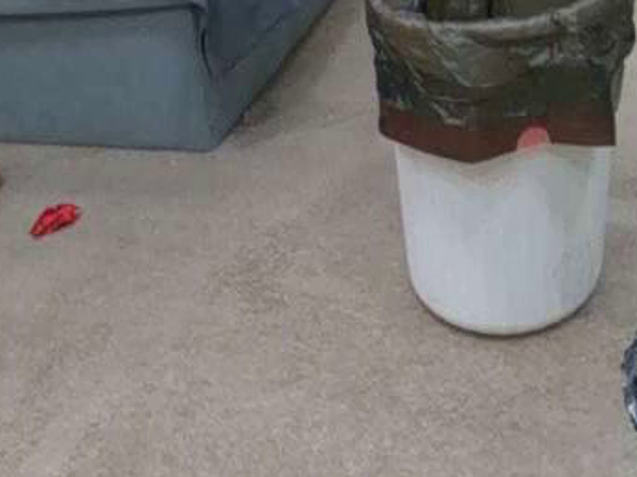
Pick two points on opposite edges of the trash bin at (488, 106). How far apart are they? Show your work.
Physical size ≈ 19.2 cm
Edge pixels: (378, 91), (613, 125)
Size in pixels = √((613 − 378)² + (125 − 91)²) = 237 px
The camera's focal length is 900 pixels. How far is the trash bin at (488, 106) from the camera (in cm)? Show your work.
Distance from the camera = focal length × physical size ÷ size in pixels = 900 × 19.2 ÷ 237 = 72.9 cm
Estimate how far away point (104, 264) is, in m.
1.063
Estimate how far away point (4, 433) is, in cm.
86.3
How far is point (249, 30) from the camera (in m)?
1.153
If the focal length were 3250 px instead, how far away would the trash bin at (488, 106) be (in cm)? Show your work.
Distance from the camera = focal length × physical size ÷ size in pixels = 3250 × 19.2 ÷ 237 = 263.3 cm
